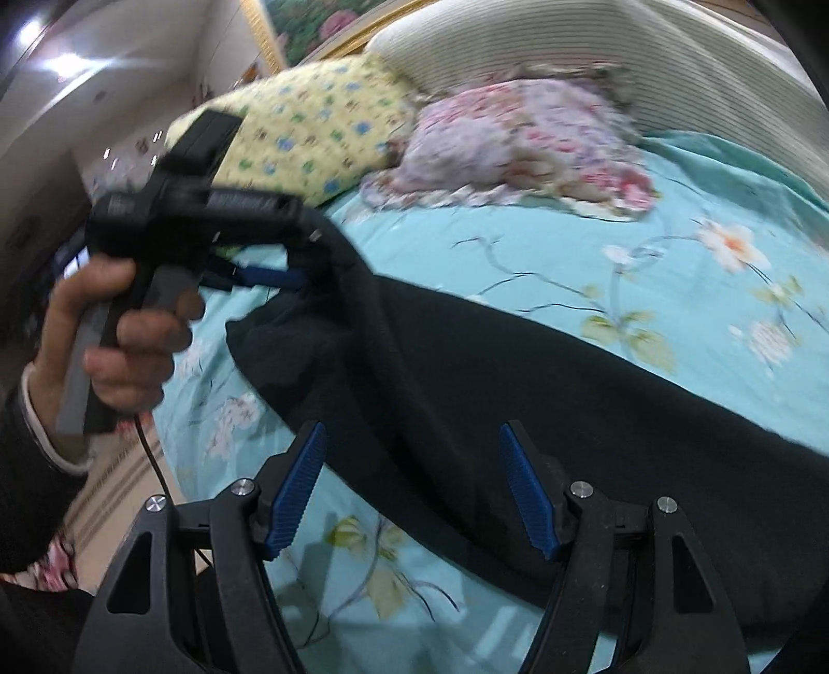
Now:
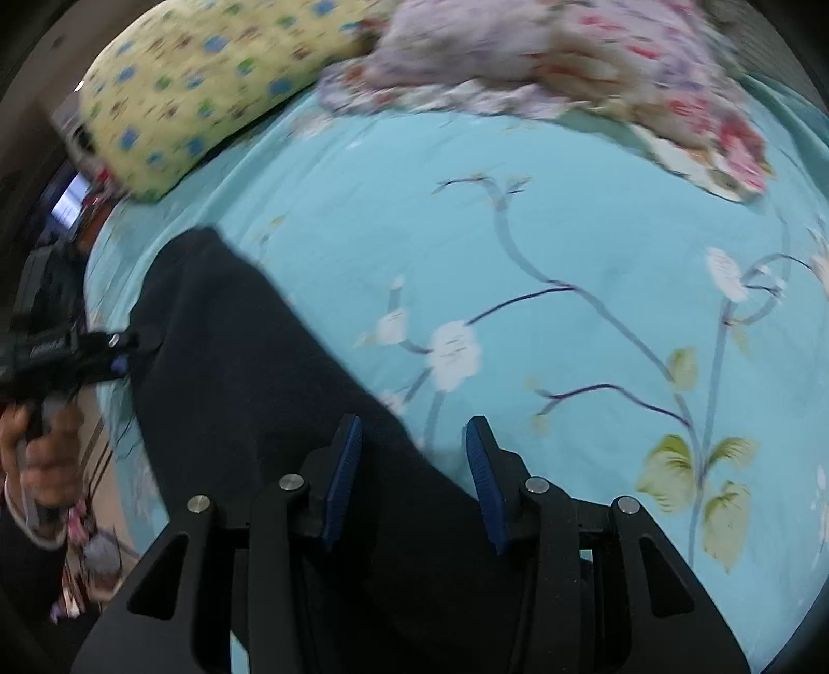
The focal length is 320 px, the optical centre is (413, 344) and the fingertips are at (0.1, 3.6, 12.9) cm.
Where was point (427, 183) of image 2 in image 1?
[445, 244]
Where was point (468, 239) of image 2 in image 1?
[473, 264]
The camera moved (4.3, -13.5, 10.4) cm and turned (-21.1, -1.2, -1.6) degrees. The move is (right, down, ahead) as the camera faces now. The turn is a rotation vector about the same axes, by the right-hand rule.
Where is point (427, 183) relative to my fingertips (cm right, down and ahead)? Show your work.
In image 1: (445, 244)
Lens distortion: too large to triangulate
Depth by eye: about 19.5 cm
Right of the camera: about 0.9 cm
Down from the camera: about -10.8 cm
From the fingertips = (right, down, depth) - fingertips = (0.9, -10.8, 19.5) - (0.1, 3.6, 12.9) = (0.8, -14.4, 6.6) cm
Would closing now pinch that exact spot? no
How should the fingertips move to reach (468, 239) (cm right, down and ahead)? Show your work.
In image 1: (473, 264)
Lens distortion: small
Corrected for the turn = (473, 264) rotated by (21.1, 1.2, 1.6) degrees = (496, 120)
Disparity in y = 120 - 239 = -119 px
Pixels from centre = 120 - 344 = -224 px
Depth = (focal length * move down - pixels from centre * move ahead) / disparity = (320 * (-13.5) - (-224) * 10.4) / (-119) = (-4320 - (-2329.6)) / (-119) = -1990.4 / (-119) = 16.7 cm
Right of the camera: about 3.0 cm
Down from the camera: about -5.7 cm
From the fingertips = (right, down, depth) - fingertips = (3.0, -5.7, 16.7) - (0.1, 3.6, 12.9) = (2.9, -9.3, 3.8) cm
Would closing now pinch that exact spot? no
